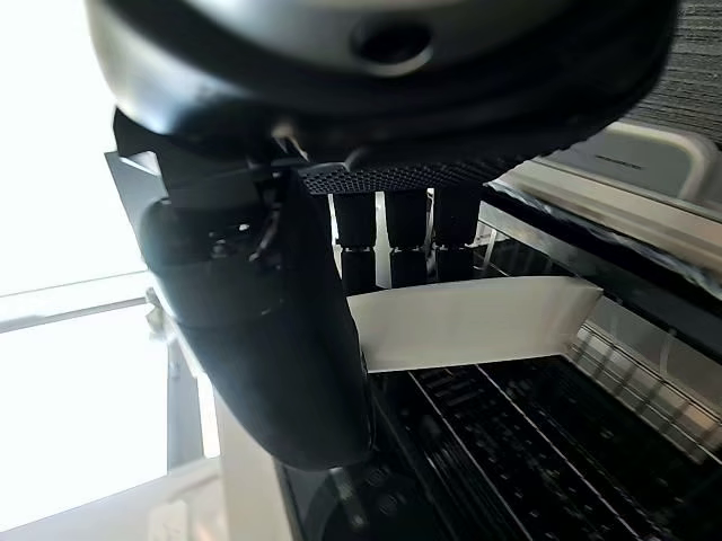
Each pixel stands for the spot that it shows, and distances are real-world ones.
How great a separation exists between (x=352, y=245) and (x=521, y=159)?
0.08 meters

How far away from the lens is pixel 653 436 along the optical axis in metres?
0.36

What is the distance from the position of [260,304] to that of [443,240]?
93mm

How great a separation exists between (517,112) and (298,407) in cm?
6.9

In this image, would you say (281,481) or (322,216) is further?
(281,481)

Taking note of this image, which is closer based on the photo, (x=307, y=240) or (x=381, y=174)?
(x=307, y=240)

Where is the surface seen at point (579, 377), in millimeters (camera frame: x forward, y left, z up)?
(433, -280, -119)

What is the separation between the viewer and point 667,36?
0.141 ft

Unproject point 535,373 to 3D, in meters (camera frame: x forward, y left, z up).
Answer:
(0.442, -0.229, -0.118)

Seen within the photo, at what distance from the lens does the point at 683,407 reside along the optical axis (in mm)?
357

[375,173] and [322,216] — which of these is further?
[375,173]

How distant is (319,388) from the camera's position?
7.4cm

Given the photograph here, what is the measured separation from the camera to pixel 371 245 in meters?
0.15

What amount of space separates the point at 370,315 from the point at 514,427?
365 mm

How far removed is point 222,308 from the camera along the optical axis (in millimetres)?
61

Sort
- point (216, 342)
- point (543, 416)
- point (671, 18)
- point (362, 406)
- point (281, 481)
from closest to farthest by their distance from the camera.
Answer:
point (671, 18), point (216, 342), point (362, 406), point (281, 481), point (543, 416)

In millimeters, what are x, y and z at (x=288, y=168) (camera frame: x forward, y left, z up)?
(60, 12, 20)

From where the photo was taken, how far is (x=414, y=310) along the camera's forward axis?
11.3 centimetres

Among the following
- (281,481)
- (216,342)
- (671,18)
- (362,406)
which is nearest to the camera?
(671,18)

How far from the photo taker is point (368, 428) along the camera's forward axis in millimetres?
94

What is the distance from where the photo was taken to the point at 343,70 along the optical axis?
0.142 feet

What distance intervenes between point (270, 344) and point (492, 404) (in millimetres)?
414
